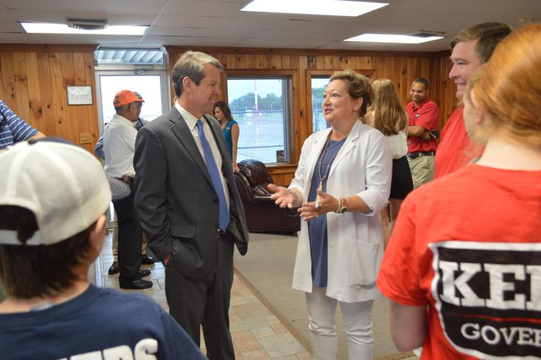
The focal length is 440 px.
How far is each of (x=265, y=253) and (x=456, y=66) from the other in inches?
141

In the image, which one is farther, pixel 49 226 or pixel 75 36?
pixel 75 36

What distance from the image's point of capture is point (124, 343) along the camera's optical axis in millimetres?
768

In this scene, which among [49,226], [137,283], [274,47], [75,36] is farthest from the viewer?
[274,47]

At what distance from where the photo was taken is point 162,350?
2.66ft

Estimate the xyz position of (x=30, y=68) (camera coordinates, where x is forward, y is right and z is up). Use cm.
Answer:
(587, -317, 148)

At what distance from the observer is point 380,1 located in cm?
433

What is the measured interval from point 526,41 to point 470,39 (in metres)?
0.85

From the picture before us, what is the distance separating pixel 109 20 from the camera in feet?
15.6

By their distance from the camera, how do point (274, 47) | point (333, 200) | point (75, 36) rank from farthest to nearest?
point (274, 47) > point (75, 36) > point (333, 200)

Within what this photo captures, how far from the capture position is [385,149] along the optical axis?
2.04m

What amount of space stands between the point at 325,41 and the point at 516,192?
6.17m

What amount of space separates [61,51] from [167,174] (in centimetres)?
497

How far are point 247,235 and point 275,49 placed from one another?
211 inches

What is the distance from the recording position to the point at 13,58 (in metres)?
5.79

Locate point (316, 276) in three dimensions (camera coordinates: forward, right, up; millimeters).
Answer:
(2061, 212, -446)

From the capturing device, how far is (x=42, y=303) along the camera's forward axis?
29.3 inches

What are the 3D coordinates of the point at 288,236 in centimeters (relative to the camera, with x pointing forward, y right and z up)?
(556, 22, -71)

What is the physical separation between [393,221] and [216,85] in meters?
2.55

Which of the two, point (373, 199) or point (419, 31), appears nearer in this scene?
point (373, 199)

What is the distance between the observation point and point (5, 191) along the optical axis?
69cm

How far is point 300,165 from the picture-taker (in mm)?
2295

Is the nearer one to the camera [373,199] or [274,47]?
[373,199]
